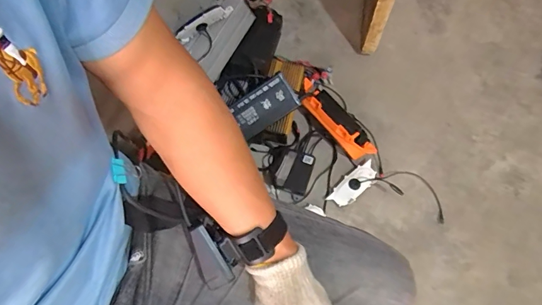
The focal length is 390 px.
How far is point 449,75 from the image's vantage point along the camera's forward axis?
1.15 meters

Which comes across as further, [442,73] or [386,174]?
[442,73]

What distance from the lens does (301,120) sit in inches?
42.43

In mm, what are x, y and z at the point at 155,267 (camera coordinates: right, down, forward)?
(-124, 123, 422)

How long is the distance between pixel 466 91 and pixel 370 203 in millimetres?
447

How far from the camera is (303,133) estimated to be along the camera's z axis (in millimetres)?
1078

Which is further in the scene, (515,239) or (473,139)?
(473,139)

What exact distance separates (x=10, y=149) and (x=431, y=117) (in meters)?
1.06

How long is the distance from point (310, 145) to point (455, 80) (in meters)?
0.48

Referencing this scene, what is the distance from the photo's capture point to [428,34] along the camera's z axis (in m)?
1.20

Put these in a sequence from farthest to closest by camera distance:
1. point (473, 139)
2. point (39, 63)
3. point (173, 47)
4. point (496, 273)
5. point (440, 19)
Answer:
point (440, 19) → point (473, 139) → point (496, 273) → point (173, 47) → point (39, 63)

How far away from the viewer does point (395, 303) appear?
46.7cm

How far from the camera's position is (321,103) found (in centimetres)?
101.5

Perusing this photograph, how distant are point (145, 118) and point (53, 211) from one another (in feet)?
0.40

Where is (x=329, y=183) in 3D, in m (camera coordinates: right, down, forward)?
(0.148, 0.079, 0.997)

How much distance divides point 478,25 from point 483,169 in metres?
0.48

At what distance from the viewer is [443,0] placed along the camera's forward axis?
4.091 ft

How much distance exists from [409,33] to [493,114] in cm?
34.3

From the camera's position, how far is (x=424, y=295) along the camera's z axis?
870 mm

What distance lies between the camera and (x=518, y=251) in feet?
3.01

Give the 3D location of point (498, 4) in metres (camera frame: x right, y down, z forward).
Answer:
(0.711, -0.461, 1.229)

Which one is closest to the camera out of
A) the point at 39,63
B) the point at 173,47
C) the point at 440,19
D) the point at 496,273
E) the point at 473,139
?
the point at 39,63
